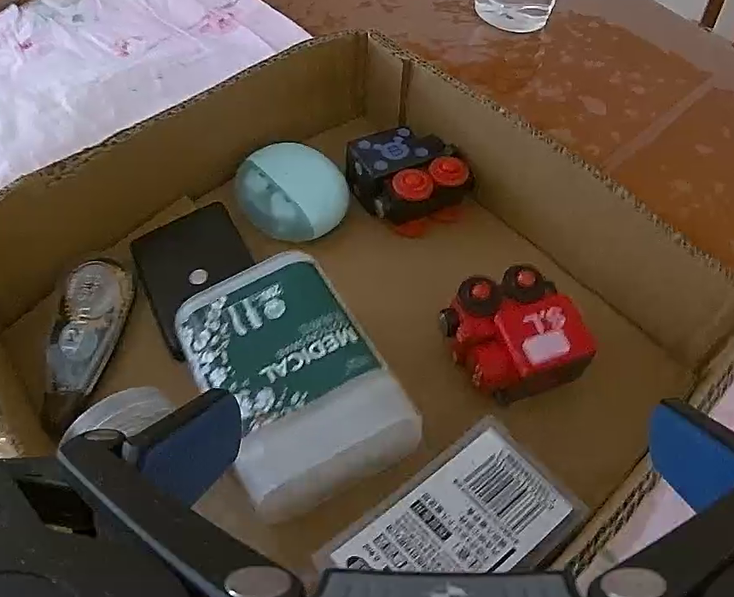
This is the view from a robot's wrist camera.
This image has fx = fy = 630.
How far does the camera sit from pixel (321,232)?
0.297 m.
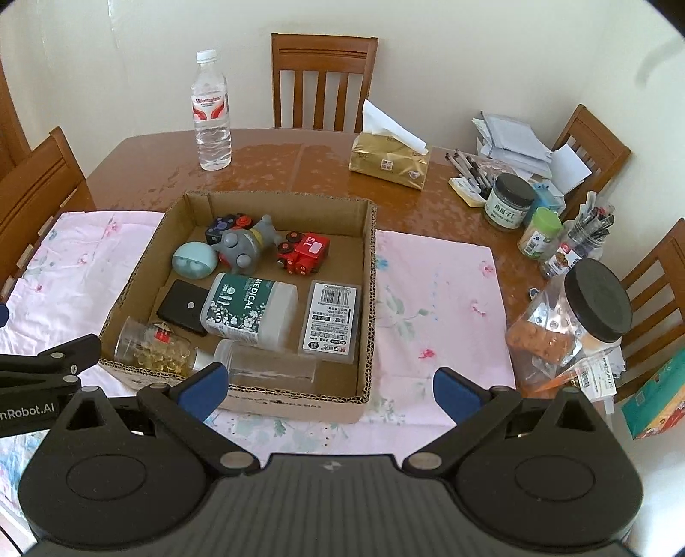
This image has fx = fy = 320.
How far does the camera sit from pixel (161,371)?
0.252 m.
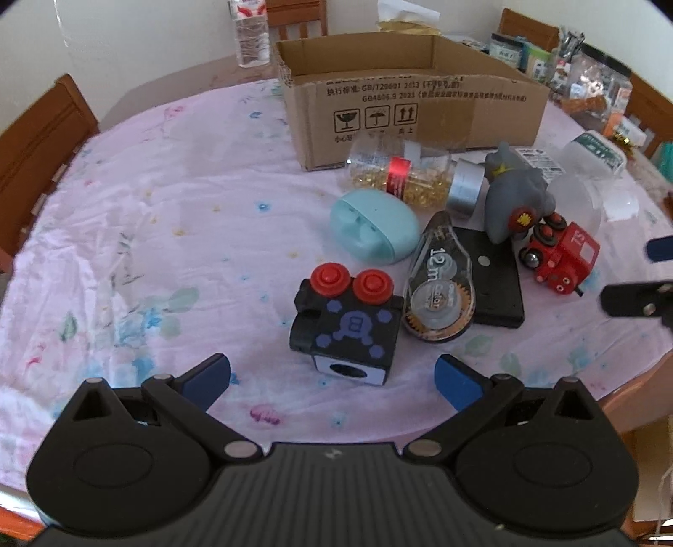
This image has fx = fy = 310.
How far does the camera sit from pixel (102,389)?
0.072 m.
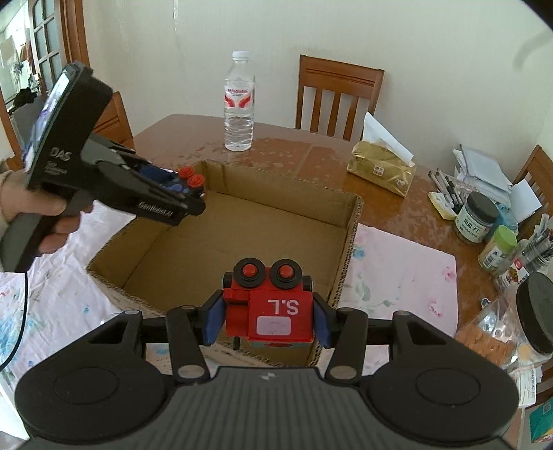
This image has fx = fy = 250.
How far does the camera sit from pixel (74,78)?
0.090 m.
